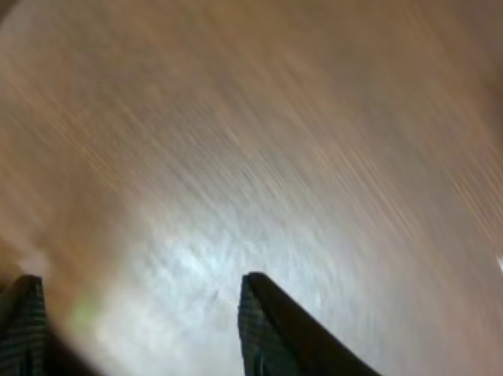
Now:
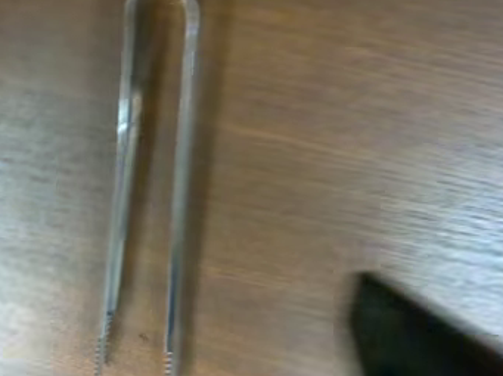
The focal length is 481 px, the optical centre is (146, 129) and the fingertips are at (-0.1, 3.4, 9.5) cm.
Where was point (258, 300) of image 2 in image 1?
[10, 103]
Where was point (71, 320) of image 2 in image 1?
out of view
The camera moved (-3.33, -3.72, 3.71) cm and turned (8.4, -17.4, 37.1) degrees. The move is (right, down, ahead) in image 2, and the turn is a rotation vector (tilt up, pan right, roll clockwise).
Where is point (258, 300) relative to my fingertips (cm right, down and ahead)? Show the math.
Same point in image 1: (10, 103)
Lens distortion: small
Corrected for the turn = (10, 103) rotated by (-8.4, 17.4, -37.1) degrees = (183, 209)
Shift in y = 209 - 300 = -91 px
Pixels from centre = 209 - 129 = 80 px
Depth = (focal length * move down - pixels from centre * move ahead) / shift = (481 * (-3.72) - 80 * 3.71) / (-91) = (-1789.32 - 296.8) / (-91) = -2086.12 / (-91) = 22.9 cm
Right of the camera = (x - centre x) * depth / focal length = (258 - 146) * 22.9 / 481 = 5.3 cm
Down from the camera = (y - centre y) * depth / focal length = (300 - 129) * 22.9 / 481 = 8.1 cm
Offset = (right, down, depth) - fingertips = (5.3, 8.1, 22.9) - (-0.1, 3.4, 9.5) = (5.4, 4.7, 13.4) cm
Is that point where the fingertips would close? no
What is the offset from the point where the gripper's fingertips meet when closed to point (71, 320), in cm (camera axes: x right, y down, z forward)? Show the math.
Same point in image 1: out of view, so can't triangulate
Estimated depth ≈ 26.3 cm
Right of the camera = (x - centre x) * depth / focal length = (71 - 146) * 26.3 / 481 = -4.1 cm
Down from the camera = (y - centre y) * depth / focal length = (320 - 129) * 26.3 / 481 = 10.4 cm
Offset = (right, down, depth) - fingertips = (-4.1, 10.4, 26.3) - (-0.1, 3.4, 9.5) = (-4.0, 7.0, 16.8) cm
Is that point where the fingertips would close? no
